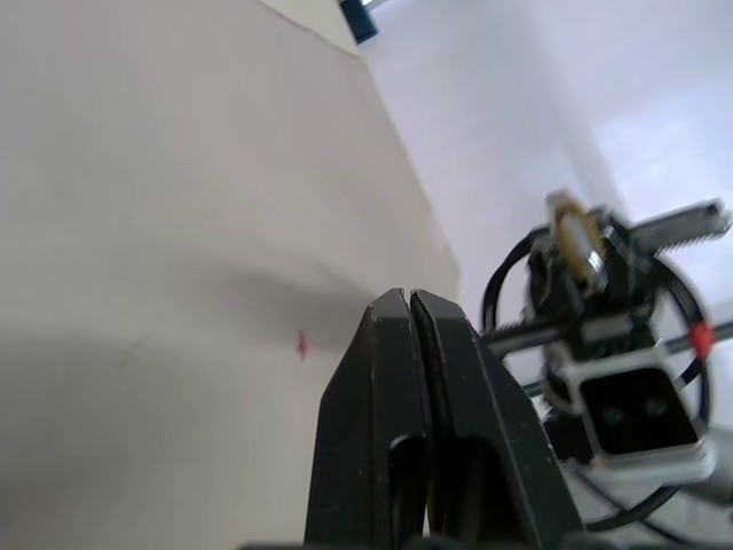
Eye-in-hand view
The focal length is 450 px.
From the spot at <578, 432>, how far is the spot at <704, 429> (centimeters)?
4.8 centimetres.
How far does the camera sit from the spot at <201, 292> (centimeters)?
16.2 centimetres.
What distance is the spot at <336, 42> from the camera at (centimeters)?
55.2 centimetres.
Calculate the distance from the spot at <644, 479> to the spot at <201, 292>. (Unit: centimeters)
19.1 centimetres.
